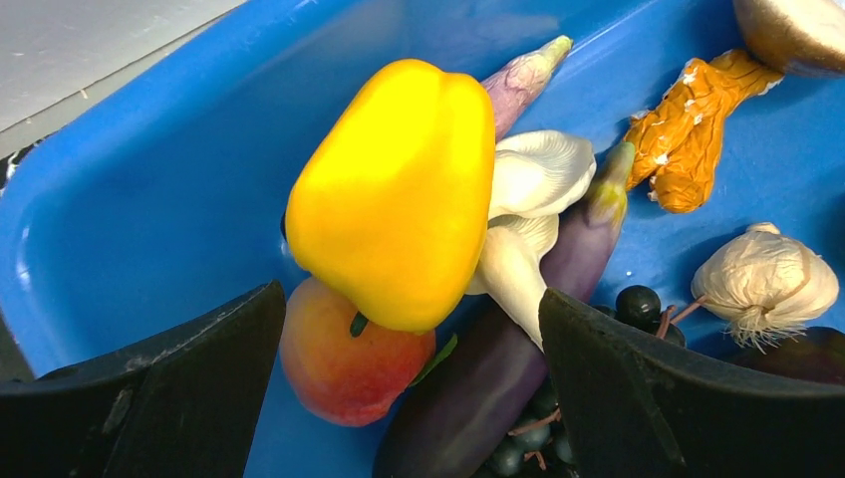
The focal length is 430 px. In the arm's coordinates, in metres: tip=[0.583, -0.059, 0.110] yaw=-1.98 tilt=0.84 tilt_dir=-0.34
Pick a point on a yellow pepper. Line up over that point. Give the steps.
Yellow pepper: at (386, 216)
Going straight down, the gripper lands at: (409, 297)
Gap right in the image ≈ -0.005 m
Gap up in the image ≈ 0.027 m
Image right, in the arm's axes = (cos(yaw), sin(yaw)) = (cos(-1.98), sin(-1.98)) = (-0.398, -0.917)
Image up, in the arm's axes = (-sin(yaw), cos(yaw)) = (0.917, -0.398)
Move = gap right · image right + gap up · image up = -0.005 · (-0.398, -0.917) + 0.027 · (0.917, -0.398) = (0.027, -0.006) m
New position = tip + move = (0.583, -0.059) + (0.027, -0.006) = (0.610, -0.065) m
Length of the move = √(0.027² + (-0.006)²) = 0.028 m
Already lined up (within 0.02 m)? 0.028 ≥ 0.02, so no
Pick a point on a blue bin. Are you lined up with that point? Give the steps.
Blue bin: at (141, 204)
Going straight down, the gripper lands at: (409, 297)
Gap right in the image ≈ -0.091 m
Gap up in the image ≈ 0.031 m
Image right, in the arm's axes = (cos(yaw), sin(yaw)) = (cos(-1.98), sin(-1.98)) = (-0.398, -0.917)
Image up, in the arm's axes = (-sin(yaw), cos(yaw)) = (0.917, -0.398)
Move = gap right · image right + gap up · image up = -0.091 · (-0.398, -0.917) + 0.031 · (0.917, -0.398) = (0.065, 0.071) m
New position = tip + move = (0.583, -0.059) + (0.065, 0.071) = (0.648, 0.012) m
Length of the move = √(0.065² + 0.071²) = 0.096 m
Lined up (within 0.02 m)? 0.096 ≥ 0.02, so no
